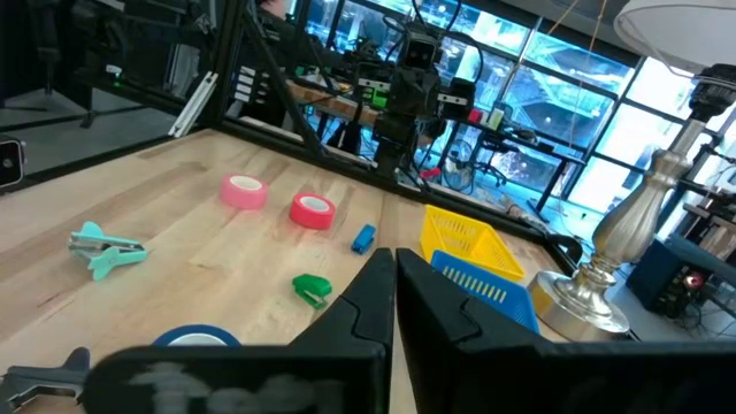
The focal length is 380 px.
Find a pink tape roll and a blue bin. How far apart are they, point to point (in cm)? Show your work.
Pink tape roll: pixel (244, 191), depth ≈ 48.9 cm
Blue bin: pixel (499, 292), depth ≈ 42.6 cm
Offset across the image ≈ 33.3 cm
Depth offset = 48.9 - 42.6 = 6.3 cm
Straight-line distance = sqrt(offset across the image^2 + depth offset^2) = sqrt(33.3^2 + 6.3^2) = 33.9 cm
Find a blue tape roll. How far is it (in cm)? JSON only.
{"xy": [205, 335], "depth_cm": 25.7}
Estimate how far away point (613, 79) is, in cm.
426.2
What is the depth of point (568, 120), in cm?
441.7
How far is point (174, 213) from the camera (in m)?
0.428
